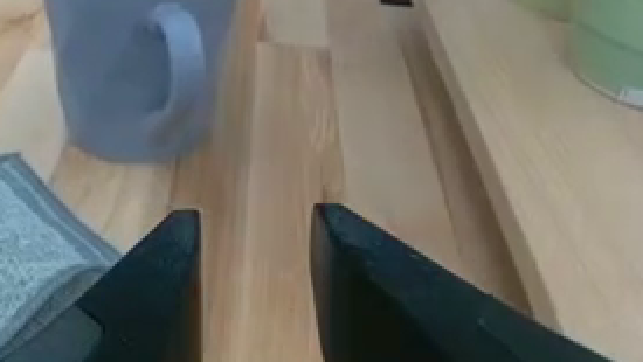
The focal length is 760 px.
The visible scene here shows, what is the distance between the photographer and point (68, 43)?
293 mm

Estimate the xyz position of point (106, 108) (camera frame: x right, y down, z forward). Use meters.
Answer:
(-0.093, -0.031, 0.314)

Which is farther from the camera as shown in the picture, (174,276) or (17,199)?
(17,199)

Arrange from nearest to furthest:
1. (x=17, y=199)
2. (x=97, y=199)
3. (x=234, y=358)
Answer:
1. (x=234, y=358)
2. (x=17, y=199)
3. (x=97, y=199)

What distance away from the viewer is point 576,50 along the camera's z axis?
365 mm

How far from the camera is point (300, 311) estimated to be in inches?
11.45

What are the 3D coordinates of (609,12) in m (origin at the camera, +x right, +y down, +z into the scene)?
(0.117, -0.071, 0.334)

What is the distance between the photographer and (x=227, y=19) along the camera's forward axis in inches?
12.64

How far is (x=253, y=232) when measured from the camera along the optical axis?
0.320 meters

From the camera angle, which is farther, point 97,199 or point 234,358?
point 97,199

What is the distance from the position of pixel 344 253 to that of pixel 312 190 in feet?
0.845

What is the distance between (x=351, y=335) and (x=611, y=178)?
0.793 ft

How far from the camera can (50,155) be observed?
1.109 feet

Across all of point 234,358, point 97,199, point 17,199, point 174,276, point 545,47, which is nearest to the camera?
point 174,276

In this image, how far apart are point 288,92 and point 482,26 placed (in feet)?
0.345

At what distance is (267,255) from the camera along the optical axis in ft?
1.018

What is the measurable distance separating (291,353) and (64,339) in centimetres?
21.4

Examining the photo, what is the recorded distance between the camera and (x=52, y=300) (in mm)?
239

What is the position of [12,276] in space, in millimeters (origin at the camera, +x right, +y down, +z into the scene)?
(-102, 32, 241)

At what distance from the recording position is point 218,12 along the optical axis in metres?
0.307

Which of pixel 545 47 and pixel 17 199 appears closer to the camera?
pixel 17 199

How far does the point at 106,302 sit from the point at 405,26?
1.471 ft

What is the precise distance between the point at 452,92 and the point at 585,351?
0.293 metres
